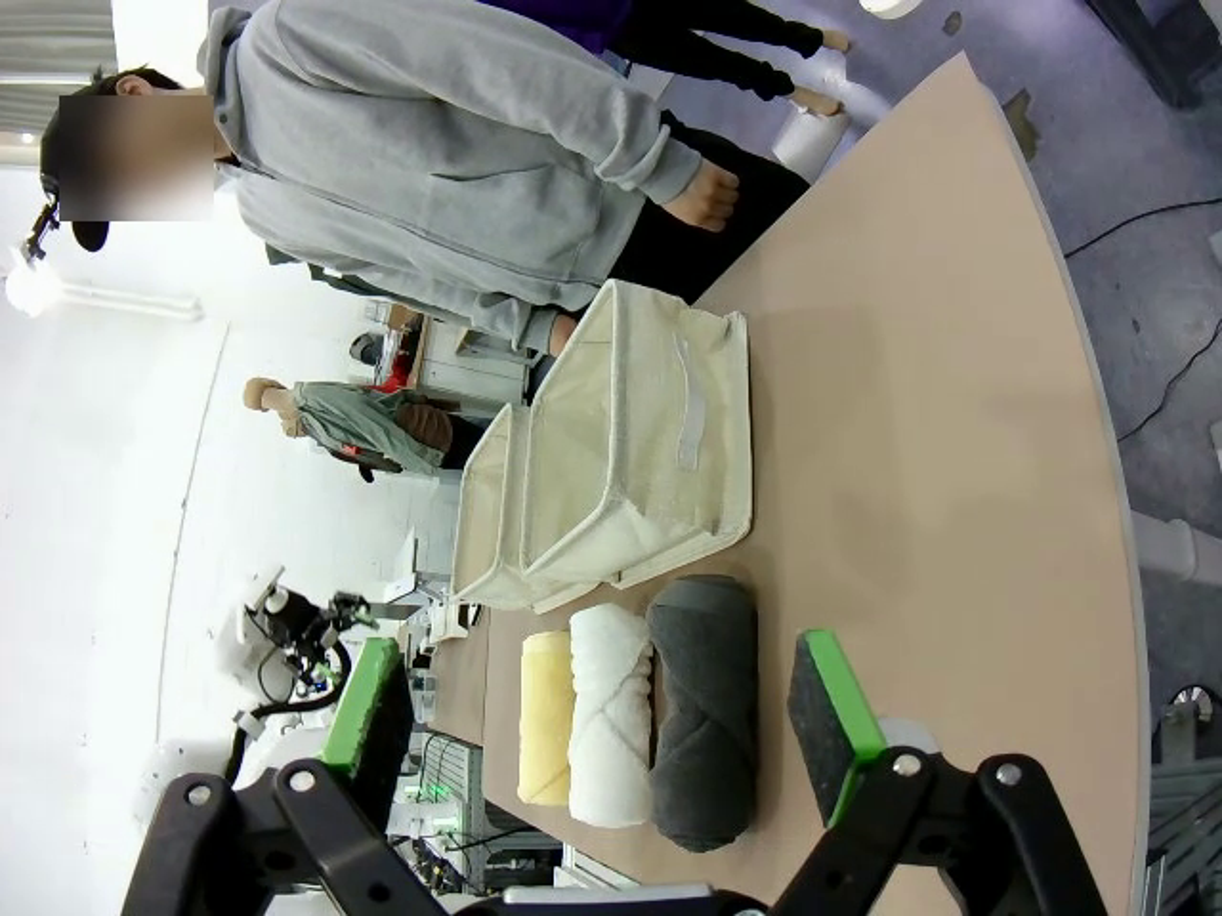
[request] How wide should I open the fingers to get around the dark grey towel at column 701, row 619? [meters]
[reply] 0.065m.
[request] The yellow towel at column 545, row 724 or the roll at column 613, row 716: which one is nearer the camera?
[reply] The roll.
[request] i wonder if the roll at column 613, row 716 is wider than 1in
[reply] Yes.
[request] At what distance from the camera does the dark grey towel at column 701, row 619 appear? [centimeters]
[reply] 50.8cm.
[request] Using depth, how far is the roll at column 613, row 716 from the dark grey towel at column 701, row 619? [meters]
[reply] 0.173m.
